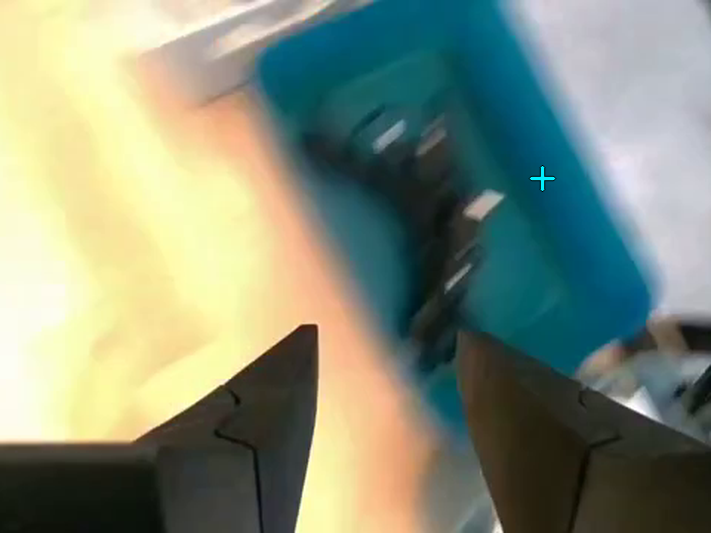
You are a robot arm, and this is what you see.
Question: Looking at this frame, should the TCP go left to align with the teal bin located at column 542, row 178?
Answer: no

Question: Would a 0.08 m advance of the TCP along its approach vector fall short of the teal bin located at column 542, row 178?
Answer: yes

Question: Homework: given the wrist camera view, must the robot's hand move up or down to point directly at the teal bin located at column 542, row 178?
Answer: up

